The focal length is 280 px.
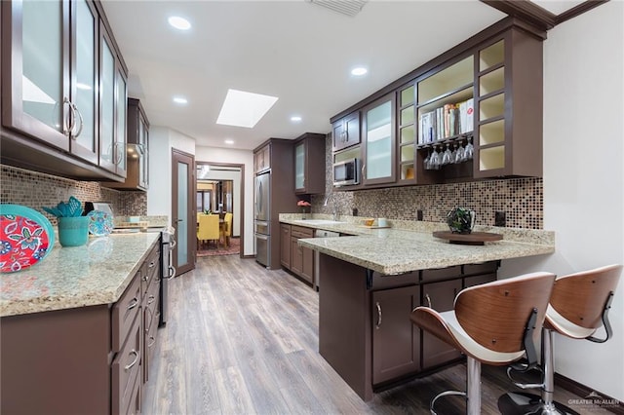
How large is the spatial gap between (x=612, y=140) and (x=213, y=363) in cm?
292

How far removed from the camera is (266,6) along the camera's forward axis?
171cm

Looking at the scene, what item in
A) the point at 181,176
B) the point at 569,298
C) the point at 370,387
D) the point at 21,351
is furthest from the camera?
the point at 181,176

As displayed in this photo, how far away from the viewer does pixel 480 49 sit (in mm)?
2012

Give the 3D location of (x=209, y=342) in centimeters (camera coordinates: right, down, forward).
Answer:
(-87, 114, 241)

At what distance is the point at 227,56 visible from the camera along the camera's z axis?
228 centimetres

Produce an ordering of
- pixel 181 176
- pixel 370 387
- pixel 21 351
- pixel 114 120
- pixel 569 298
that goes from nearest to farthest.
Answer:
pixel 21 351 → pixel 569 298 → pixel 370 387 → pixel 114 120 → pixel 181 176

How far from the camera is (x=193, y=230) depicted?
513 cm

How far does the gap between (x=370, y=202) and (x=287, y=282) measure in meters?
1.72

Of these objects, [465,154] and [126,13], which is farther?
[465,154]

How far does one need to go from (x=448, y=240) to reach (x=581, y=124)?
1.05m

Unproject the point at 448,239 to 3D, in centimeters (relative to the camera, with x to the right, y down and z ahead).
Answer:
(97, 22, 202)

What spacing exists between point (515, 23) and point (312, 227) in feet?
9.47

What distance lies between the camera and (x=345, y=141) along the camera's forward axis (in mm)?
3656

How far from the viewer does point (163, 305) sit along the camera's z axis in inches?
104

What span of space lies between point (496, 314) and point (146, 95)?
3617 mm

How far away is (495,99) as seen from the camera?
2.02 m

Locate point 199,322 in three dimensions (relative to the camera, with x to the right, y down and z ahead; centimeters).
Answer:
(-111, 114, 280)

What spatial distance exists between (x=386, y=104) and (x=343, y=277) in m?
1.93

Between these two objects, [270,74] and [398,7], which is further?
[270,74]

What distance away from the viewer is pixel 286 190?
17.1ft

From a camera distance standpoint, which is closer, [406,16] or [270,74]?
[406,16]

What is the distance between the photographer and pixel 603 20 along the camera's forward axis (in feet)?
5.49
